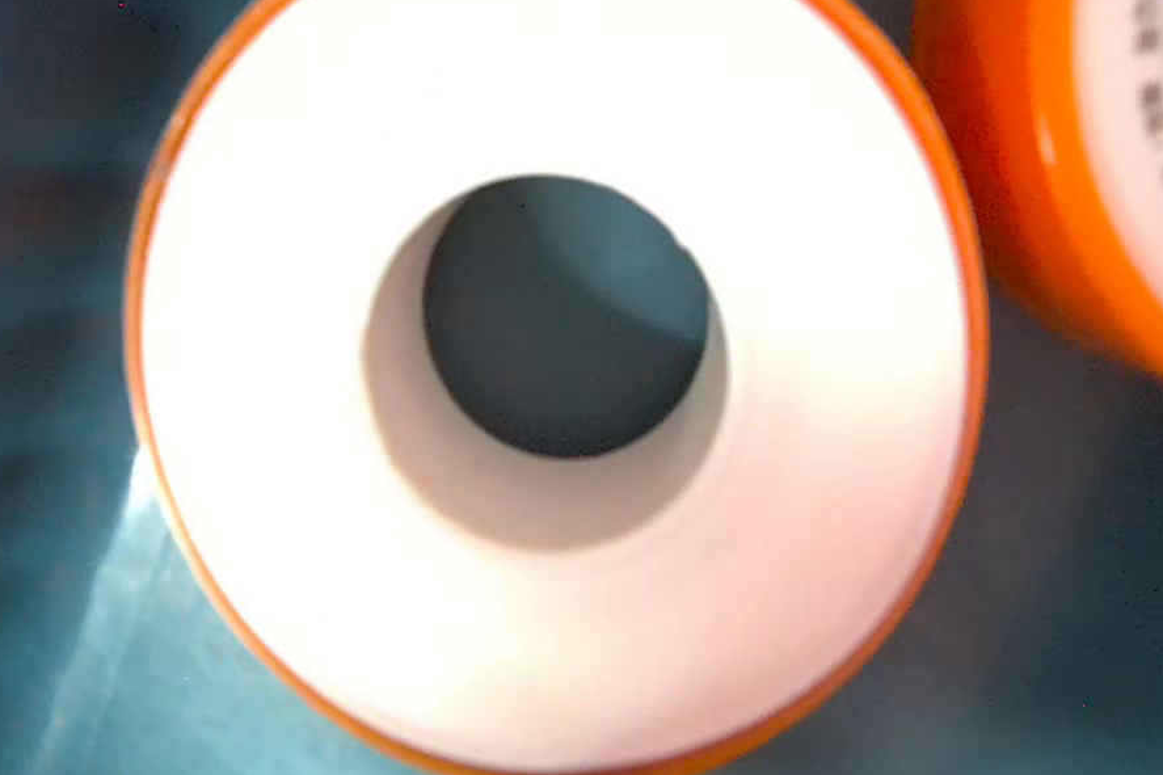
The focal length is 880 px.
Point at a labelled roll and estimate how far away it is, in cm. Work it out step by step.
Location: (552, 623)
Opposite edges: (126, 338), (985, 338)
Apparent size = 985 - 126 = 859 px
True size ~ 6.9 cm
Depth = focal length * true size / apparent size = 880 * 6.9 / 859 = 7.1 cm
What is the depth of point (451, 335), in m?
0.10
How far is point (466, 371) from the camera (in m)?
0.10
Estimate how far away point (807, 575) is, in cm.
7.3
